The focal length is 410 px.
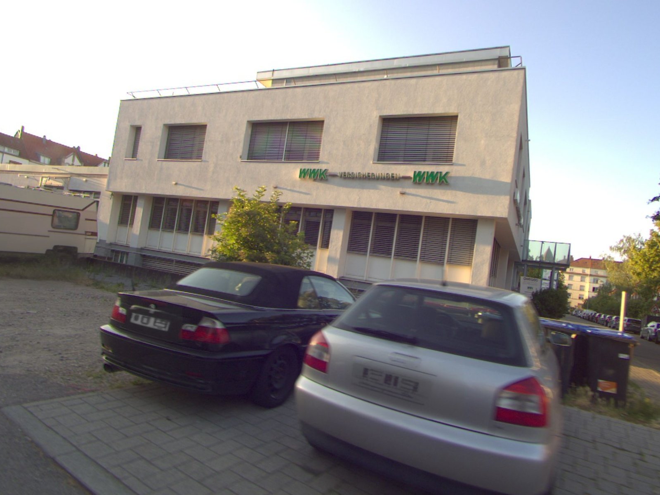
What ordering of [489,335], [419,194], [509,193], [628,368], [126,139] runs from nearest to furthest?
[489,335] < [628,368] < [509,193] < [419,194] < [126,139]

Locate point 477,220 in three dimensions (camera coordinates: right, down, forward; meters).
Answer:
(5.13, -0.90, 13.95)

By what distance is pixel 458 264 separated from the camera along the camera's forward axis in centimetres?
1412

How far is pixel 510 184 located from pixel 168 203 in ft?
53.6

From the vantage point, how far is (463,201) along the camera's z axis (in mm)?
13485

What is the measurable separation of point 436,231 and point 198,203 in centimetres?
1183

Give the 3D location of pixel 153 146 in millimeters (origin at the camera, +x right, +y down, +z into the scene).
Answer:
(-8754, -4834, 20793)

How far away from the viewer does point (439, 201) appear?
13.9 meters

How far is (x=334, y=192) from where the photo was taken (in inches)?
622

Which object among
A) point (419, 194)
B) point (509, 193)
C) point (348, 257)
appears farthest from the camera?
point (348, 257)

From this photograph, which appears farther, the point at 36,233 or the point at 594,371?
the point at 36,233

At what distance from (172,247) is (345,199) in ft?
33.0

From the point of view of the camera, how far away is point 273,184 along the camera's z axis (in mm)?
17157

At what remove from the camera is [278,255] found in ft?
32.0

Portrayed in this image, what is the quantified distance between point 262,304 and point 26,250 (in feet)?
36.4

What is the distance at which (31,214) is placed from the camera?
14.1m

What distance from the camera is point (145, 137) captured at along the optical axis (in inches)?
833

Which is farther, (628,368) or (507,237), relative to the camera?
(507,237)

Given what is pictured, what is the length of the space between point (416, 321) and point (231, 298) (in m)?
1.85

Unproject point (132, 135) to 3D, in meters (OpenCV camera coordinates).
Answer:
(-10.32, -5.63, 21.96)

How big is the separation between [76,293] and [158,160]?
11080 mm

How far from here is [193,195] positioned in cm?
1920

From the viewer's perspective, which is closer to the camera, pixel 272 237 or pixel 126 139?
pixel 272 237
